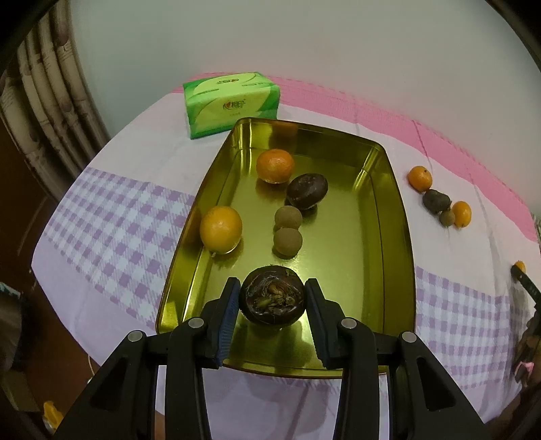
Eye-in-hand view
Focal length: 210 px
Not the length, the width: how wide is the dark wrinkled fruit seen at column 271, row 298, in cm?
3.4

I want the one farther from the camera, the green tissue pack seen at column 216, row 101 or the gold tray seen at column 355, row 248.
green tissue pack

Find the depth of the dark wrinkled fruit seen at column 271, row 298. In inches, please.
3.9

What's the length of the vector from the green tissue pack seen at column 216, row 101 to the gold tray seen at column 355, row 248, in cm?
24.2

